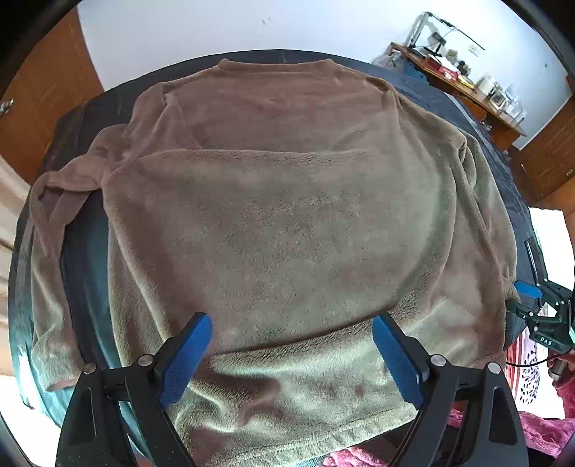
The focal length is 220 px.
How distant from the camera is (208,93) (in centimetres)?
27.0

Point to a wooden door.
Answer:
(47, 101)

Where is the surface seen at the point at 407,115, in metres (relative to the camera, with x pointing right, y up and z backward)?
(0.203, 0.223, -0.284)

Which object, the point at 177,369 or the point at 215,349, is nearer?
the point at 177,369

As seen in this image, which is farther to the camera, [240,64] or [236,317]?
[240,64]

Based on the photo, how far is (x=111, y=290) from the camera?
16.6cm

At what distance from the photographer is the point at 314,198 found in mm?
211

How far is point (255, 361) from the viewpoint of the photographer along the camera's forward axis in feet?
0.509

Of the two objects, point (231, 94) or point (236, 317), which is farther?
point (231, 94)

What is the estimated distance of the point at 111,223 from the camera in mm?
181

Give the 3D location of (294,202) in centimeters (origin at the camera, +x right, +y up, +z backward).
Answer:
(0.6, 4.3, -20.8)

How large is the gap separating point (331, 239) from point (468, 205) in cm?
22.3

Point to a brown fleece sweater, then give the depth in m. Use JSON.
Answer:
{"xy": [287, 200], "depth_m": 0.208}

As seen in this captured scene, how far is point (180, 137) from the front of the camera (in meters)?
0.229

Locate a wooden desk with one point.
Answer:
[456, 82]

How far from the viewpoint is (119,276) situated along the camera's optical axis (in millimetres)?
170

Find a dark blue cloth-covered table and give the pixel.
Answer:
(86, 259)

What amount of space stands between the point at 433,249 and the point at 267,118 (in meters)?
0.258

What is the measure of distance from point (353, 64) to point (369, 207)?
441 mm

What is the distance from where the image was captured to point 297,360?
15.6 cm

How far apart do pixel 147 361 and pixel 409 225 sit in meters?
0.249
